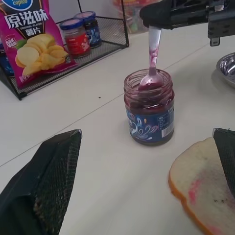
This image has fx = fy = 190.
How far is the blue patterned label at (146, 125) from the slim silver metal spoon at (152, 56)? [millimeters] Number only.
78
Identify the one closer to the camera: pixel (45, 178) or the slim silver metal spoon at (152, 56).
pixel (45, 178)
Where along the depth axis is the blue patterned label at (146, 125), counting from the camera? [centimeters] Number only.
22.1
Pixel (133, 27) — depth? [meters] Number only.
0.600
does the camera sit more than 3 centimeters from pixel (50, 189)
Yes
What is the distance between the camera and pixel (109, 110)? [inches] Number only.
12.7
